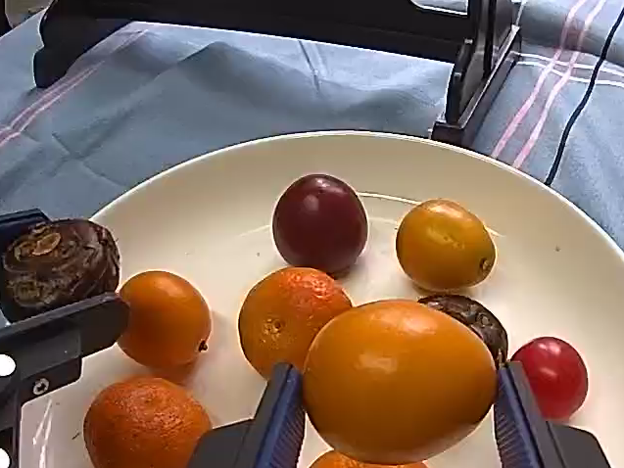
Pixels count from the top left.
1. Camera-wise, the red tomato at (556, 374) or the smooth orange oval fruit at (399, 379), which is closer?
The nearer one is the smooth orange oval fruit.
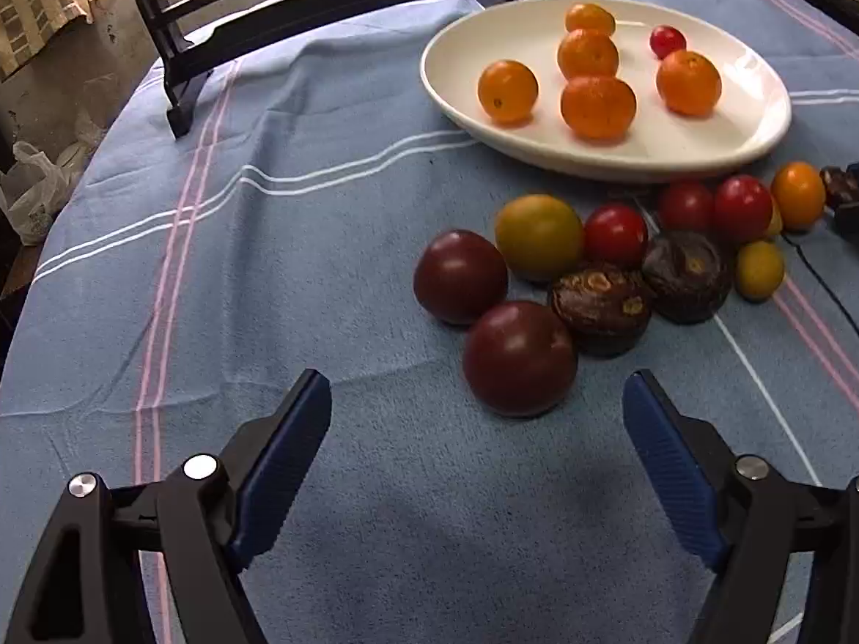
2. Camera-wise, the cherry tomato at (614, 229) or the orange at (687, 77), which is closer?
The nearer one is the cherry tomato.
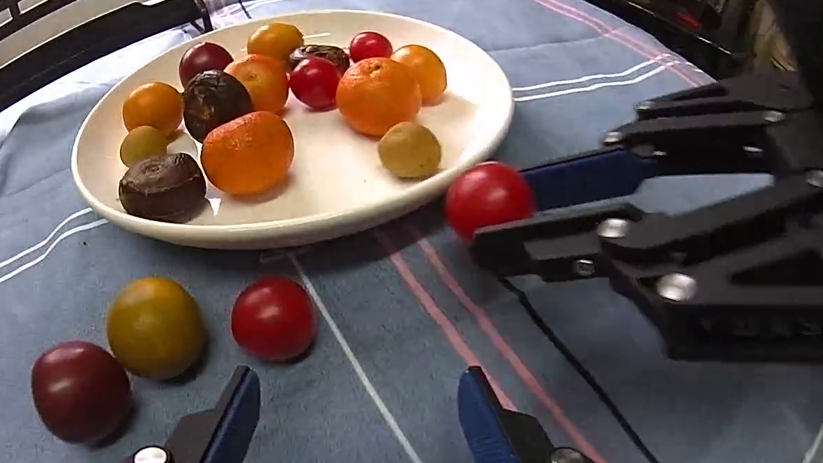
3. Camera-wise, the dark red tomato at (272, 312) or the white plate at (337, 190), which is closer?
The nearer one is the dark red tomato.
